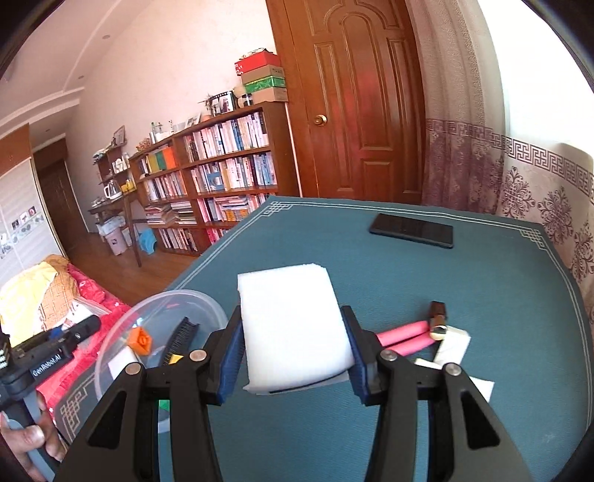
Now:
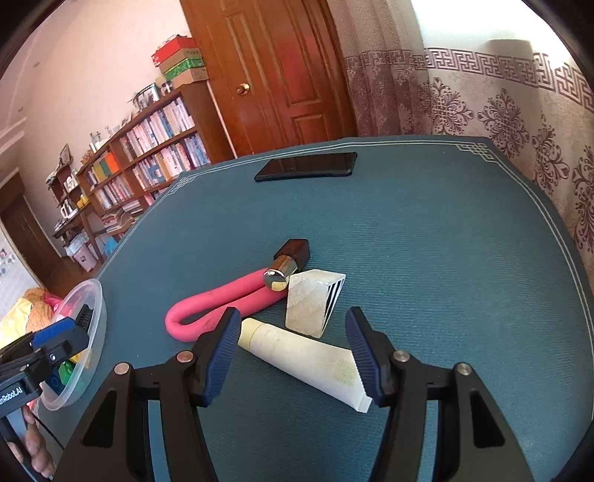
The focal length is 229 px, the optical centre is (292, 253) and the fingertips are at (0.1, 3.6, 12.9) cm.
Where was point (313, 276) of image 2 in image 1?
[456, 332]
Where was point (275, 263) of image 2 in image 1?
[437, 320]
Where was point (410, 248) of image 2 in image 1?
[500, 318]
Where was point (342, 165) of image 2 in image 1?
[447, 238]
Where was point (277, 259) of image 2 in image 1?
[436, 317]
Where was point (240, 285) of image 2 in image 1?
[403, 332]
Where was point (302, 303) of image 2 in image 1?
[450, 350]
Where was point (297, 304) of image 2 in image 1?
[447, 350]
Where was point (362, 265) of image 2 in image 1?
[474, 328]
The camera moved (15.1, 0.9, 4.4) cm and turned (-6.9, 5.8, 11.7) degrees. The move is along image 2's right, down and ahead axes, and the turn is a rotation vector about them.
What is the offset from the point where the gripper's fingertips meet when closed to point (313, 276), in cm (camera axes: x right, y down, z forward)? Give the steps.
In image 1: (456, 332)
Lens distortion: too large to triangulate
Depth by eye ≈ 16.0 cm
Right of the camera = (x − centre x) × depth / focal length = (313 − 292) × 16.0 / 229 = 1.5 cm
Down from the camera = (y − centre y) × depth / focal length = (276 − 253) × 16.0 / 229 = 1.6 cm
Offset = (right, down, depth) − fingertips = (1.5, 1.6, 16.0) − (0.1, 3.6, 12.9) = (1.4, -2.0, 3.1) cm
Between the fingers? no
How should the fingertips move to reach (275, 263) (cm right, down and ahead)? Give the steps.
In image 1: (437, 320)
Lens distortion: too large to triangulate
Depth by eye ≈ 17.4 cm
Right of the camera = (x − centre x) × depth / focal length = (275 − 292) × 17.4 / 229 = -1.3 cm
Down from the camera = (y − centre y) × depth / focal length = (263 − 253) × 17.4 / 229 = 0.8 cm
Offset = (right, down, depth) − fingertips = (-1.3, 0.8, 17.4) − (0.1, 3.6, 12.9) = (-1.4, -2.8, 4.5) cm
Between the fingers? no
